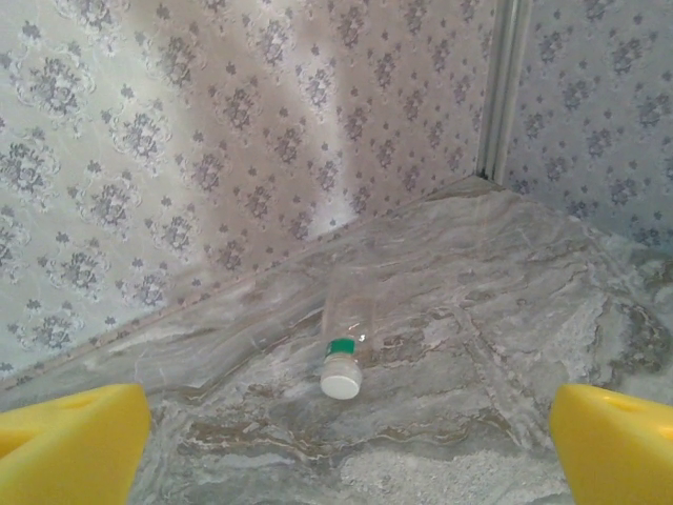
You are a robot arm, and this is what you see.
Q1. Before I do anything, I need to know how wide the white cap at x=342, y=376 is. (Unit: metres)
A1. I'd estimate 0.039 metres.

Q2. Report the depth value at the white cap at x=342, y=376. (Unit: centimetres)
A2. Its depth is about 39.6 centimetres.

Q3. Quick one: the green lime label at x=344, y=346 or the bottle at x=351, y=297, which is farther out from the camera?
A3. The more distant is the bottle.

